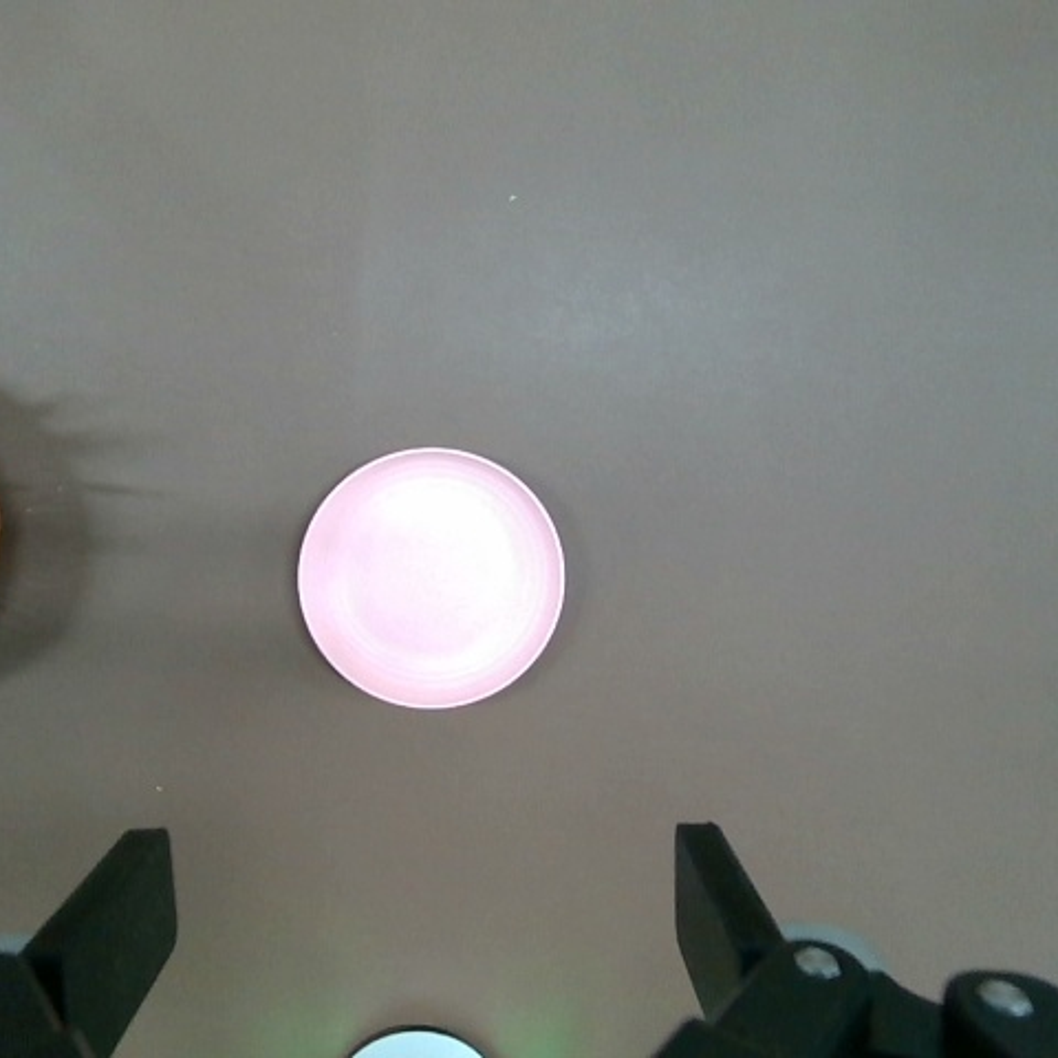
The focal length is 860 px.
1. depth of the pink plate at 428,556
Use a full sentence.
In camera coordinates, the pink plate at 428,556 has a depth of 64.5 cm.
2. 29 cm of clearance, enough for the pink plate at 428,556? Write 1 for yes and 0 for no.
1
